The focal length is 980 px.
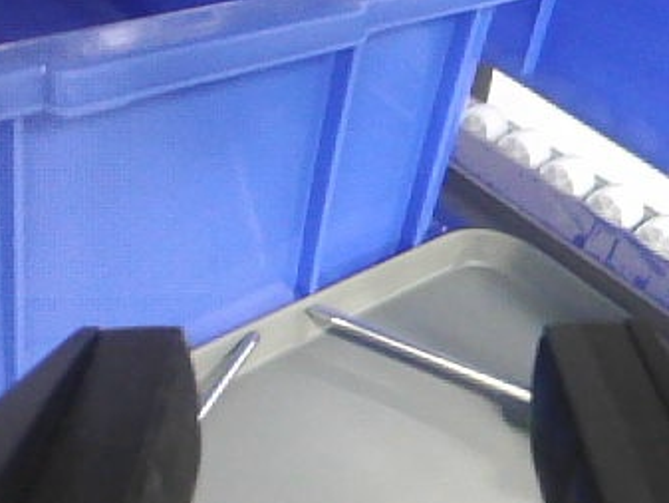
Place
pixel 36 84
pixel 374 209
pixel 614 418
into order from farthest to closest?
pixel 374 209, pixel 36 84, pixel 614 418

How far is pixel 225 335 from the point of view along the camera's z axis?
0.42 m

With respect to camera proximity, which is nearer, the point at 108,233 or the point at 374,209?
the point at 108,233

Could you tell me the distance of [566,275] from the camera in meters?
0.48

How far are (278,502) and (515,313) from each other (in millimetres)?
160

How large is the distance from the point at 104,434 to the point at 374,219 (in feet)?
1.23

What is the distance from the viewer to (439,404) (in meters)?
0.43

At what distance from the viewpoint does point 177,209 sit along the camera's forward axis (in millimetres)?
369

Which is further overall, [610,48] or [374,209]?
[610,48]

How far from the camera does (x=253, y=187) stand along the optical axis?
1.282 ft

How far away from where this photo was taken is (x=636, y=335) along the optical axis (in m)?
0.11

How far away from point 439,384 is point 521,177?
0.16 m

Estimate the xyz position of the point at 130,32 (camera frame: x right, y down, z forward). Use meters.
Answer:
(-0.065, -0.070, 0.310)

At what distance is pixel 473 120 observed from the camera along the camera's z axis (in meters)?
0.65

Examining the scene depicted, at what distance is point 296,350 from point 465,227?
0.13 meters

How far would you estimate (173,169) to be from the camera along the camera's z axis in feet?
1.16

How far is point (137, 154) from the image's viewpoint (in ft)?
1.11

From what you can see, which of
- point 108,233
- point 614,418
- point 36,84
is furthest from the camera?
point 108,233

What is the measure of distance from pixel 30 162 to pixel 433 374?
0.21m

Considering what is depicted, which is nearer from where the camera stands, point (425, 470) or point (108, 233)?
point (108, 233)

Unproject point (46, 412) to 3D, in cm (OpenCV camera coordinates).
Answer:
(-2.7, 1.5, 9.6)

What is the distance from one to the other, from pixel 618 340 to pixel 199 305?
31.9 cm

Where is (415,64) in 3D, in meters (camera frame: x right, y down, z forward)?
(0.035, -0.080, 0.413)
